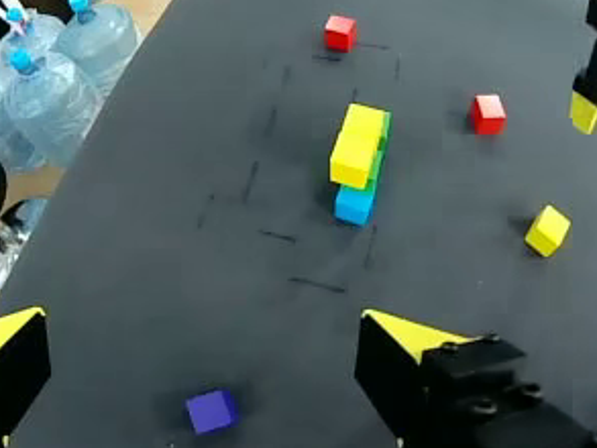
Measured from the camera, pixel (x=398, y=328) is 4 inches away.
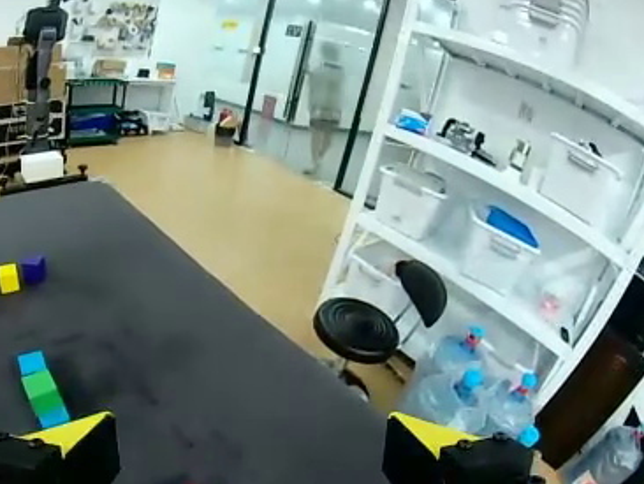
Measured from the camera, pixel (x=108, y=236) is 24 inches away.
